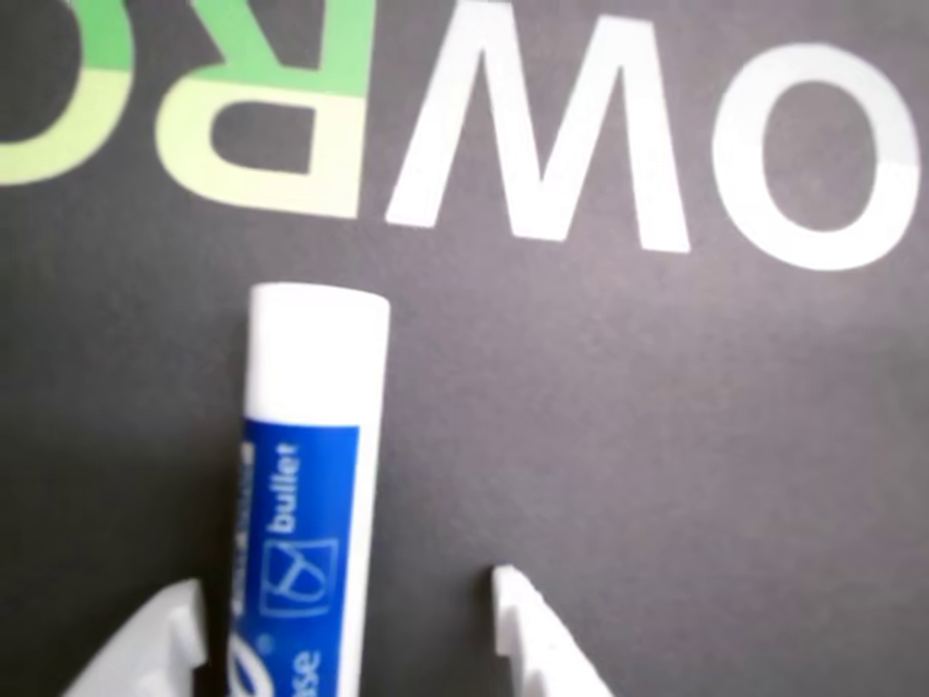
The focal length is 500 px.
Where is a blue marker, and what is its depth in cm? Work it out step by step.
Location: (308, 479)
Edges: (240, 488), (374, 497)
Span in pixels = √((374 − 240)² + (497 − 488)²) = 134 px
Actual span ≈ 1.7 cm
Distance from the camera = focal length × actual span ÷ span in pixels = 500 × 1.7 ÷ 134 = 6.3 cm
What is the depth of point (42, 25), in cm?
8.1
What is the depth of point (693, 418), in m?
0.09
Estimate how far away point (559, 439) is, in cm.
8.6
